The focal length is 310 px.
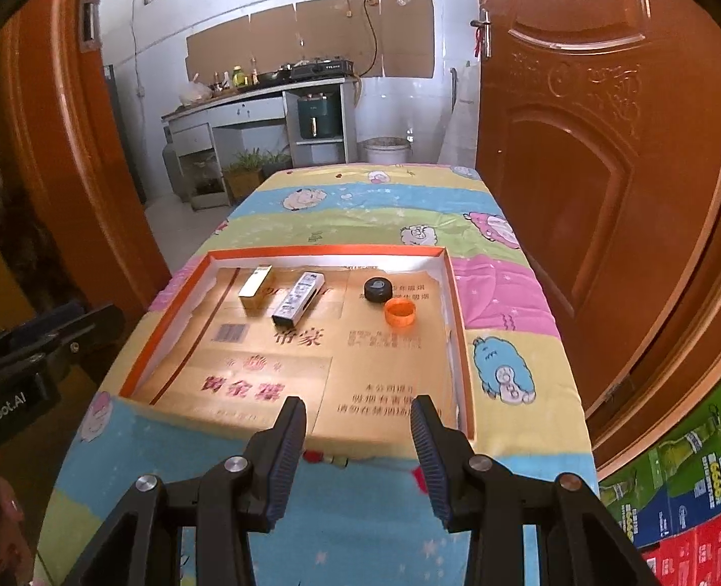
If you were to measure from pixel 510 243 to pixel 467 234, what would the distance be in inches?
2.63

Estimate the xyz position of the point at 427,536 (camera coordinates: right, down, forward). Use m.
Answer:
(0.044, 0.156, 0.151)

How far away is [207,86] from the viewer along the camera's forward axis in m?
1.718

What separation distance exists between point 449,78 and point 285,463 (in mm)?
2288

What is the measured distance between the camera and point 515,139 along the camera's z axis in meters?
0.729

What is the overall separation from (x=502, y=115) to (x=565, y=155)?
31.5 centimetres

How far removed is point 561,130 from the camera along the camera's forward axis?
528 mm

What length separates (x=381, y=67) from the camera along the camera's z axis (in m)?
1.672

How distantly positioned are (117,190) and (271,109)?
153.4cm

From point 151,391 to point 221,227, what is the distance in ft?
1.178

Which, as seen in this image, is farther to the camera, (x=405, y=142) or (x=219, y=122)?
(x=405, y=142)

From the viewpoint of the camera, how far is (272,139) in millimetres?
1851

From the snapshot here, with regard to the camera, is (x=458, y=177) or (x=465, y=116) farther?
(x=465, y=116)

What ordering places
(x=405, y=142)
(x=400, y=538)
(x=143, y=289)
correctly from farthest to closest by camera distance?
1. (x=405, y=142)
2. (x=143, y=289)
3. (x=400, y=538)

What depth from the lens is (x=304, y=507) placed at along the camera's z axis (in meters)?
0.172

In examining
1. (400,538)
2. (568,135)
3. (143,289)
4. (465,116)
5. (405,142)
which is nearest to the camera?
(400,538)

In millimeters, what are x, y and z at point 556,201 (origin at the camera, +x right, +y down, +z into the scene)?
(471, -234, 619)

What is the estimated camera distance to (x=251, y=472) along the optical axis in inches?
2.75

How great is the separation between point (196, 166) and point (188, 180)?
0.117 m

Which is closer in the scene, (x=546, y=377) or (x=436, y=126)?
(x=546, y=377)

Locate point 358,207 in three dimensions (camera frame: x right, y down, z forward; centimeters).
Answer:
(-0.3, -14.4, 50.6)

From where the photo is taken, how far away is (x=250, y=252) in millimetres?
369

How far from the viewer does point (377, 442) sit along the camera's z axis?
181mm
